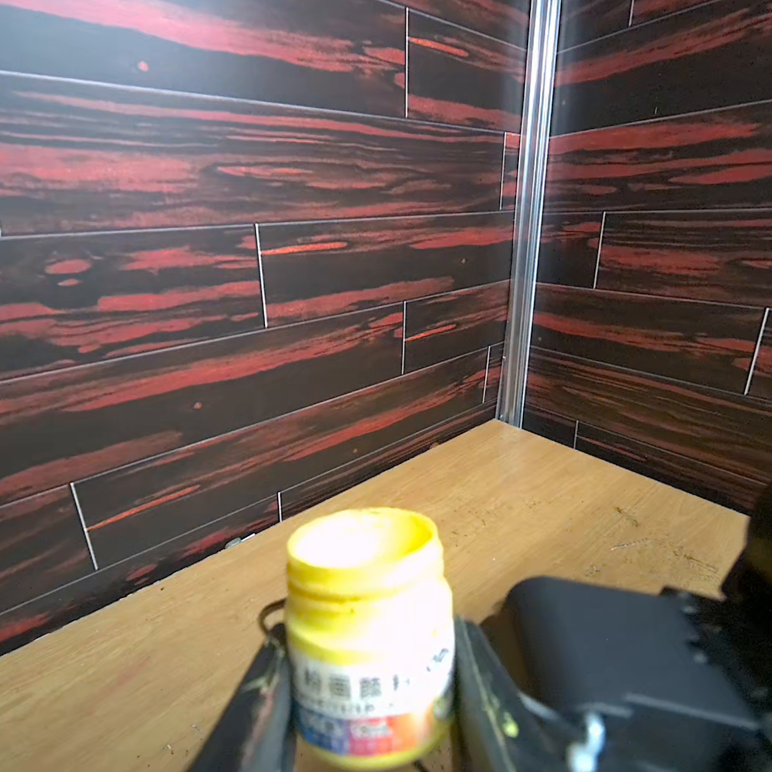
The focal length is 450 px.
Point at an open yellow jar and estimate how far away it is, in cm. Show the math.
Position in the image: (369, 592)
Endpoints: (288, 645), (452, 633)
Span in pixels = √((452 - 288)² + (645 - 633)²) = 164 px
Physical span ≈ 2.9 cm
Depth = focal length · physical span / span in pixels = 450 · 2.9 / 164 = 8.0 cm
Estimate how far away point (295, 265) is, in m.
0.533
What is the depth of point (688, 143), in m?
0.589
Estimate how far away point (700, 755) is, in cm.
9.7
